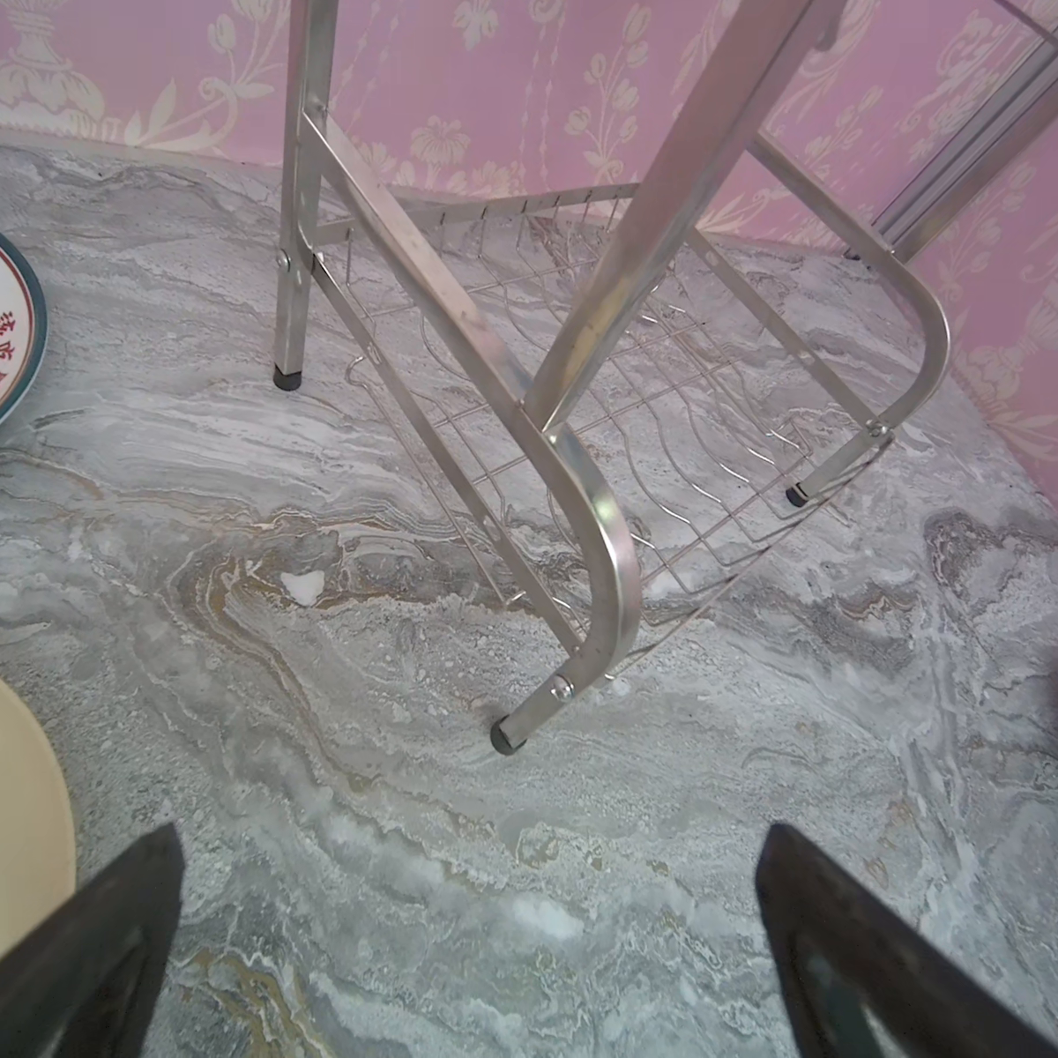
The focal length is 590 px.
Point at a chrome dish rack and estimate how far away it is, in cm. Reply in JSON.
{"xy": [626, 468], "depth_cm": 41.8}
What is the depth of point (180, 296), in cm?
36.2
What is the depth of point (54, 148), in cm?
39.0
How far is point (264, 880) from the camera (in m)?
0.232
